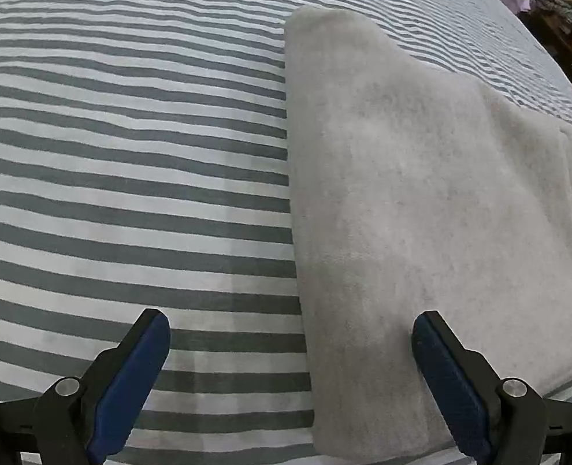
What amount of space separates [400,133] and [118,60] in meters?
0.170

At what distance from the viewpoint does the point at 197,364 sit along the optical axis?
127 millimetres

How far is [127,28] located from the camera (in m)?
0.198

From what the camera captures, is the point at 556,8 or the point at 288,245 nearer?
the point at 288,245

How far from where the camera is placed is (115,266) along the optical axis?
5.30 inches

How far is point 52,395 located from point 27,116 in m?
0.156

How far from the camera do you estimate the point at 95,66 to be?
175mm

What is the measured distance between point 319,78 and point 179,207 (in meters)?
0.091

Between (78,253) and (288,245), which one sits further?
(288,245)

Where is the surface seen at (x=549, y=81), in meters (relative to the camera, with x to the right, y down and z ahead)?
(0.509, -0.285, 0.497)

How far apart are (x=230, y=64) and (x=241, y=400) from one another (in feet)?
0.636

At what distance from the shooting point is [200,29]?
218 mm

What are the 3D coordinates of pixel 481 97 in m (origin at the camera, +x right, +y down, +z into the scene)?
(0.121, -0.082, 0.184)

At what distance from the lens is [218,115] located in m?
0.186

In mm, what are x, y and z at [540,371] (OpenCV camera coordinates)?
(115, 65, 121)

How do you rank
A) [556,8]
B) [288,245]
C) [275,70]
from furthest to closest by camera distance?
[556,8] > [275,70] > [288,245]

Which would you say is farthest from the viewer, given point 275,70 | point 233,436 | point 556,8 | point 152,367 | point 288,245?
point 556,8

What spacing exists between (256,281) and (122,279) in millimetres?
57

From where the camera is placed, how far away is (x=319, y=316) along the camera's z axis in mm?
121

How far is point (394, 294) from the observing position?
4.72 inches

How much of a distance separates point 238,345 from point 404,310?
6.5cm

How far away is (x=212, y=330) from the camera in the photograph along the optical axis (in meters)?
0.136

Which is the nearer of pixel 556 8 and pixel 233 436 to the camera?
pixel 233 436
